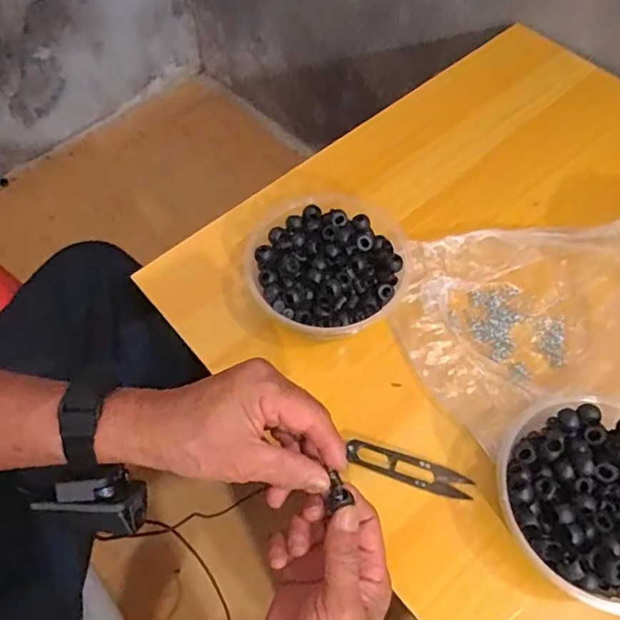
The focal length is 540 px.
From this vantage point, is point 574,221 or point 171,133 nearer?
point 574,221

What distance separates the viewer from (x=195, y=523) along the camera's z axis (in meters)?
0.85

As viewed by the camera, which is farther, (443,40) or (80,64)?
(80,64)

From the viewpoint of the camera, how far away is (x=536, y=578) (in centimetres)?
40.0

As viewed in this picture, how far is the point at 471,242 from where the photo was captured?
0.54 metres

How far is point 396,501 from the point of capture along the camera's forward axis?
426 millimetres

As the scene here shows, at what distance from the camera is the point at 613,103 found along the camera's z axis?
0.63m

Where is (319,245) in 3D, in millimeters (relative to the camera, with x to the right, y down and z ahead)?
(9, -60, 502)

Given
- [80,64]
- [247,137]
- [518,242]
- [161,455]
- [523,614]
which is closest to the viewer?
[161,455]

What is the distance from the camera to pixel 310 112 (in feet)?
3.78

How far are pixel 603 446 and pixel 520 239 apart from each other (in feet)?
0.72

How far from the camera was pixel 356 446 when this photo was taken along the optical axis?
44.4cm

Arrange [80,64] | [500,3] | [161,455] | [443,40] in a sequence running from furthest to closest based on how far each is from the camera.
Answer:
[80,64] → [443,40] → [500,3] → [161,455]

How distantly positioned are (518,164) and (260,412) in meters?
0.43

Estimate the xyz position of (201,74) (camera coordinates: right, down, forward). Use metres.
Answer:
(-0.285, -0.621, 1.436)

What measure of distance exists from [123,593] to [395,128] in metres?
0.79

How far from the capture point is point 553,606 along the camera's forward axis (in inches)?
15.36

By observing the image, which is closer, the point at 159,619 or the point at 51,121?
the point at 159,619

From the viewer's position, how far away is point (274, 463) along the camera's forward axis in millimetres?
344

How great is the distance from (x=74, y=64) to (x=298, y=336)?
1.08 meters

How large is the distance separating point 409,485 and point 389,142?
0.38m

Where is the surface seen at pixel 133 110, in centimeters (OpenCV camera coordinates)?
(-45.3, -51.2, 139.5)

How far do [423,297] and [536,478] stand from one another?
0.19 meters
